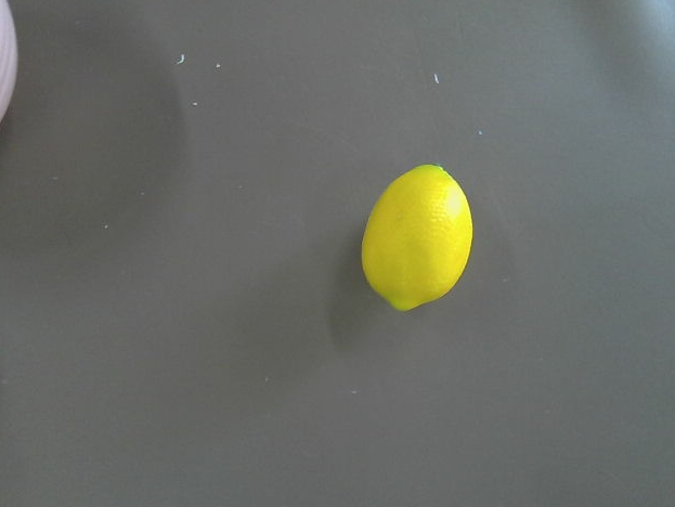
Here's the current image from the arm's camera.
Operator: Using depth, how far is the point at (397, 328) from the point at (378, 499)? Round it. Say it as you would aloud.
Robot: four inches
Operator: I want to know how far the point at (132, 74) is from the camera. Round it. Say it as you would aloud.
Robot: fourteen inches
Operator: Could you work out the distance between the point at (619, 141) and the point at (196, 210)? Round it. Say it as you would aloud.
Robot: twelve inches
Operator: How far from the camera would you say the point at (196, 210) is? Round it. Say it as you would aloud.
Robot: fourteen inches
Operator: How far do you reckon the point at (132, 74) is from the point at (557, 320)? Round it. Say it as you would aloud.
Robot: fourteen inches
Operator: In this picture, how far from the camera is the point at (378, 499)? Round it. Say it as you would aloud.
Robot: thirteen inches
